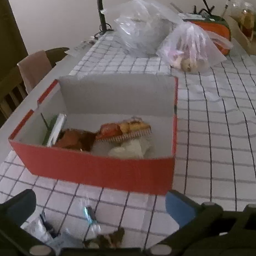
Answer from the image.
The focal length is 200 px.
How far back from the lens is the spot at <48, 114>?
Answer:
Maybe 17.1 inches.
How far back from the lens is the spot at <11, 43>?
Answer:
Maybe 90.6 inches.
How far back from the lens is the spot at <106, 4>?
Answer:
Maybe 38.4 inches.
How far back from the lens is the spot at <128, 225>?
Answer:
Maybe 11.8 inches.
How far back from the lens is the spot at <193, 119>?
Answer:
Maybe 18.4 inches.
